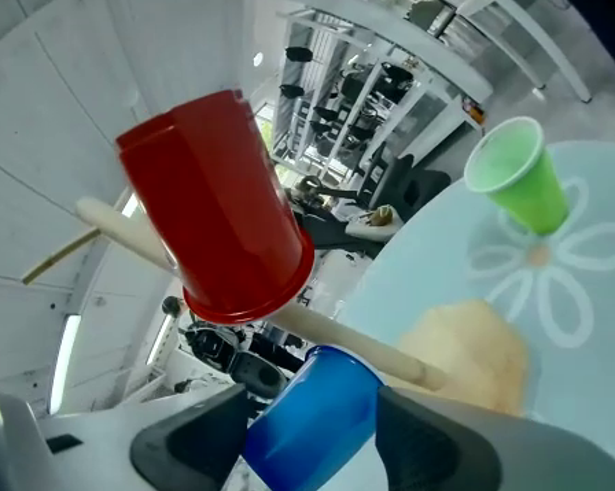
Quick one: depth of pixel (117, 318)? 98.8 inches.
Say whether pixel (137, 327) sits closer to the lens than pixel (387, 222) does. No.
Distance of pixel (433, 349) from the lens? 6.8 inches.
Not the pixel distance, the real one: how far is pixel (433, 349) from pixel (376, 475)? 6.1 inches.
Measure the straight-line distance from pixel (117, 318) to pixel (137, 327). 30.9 inches.
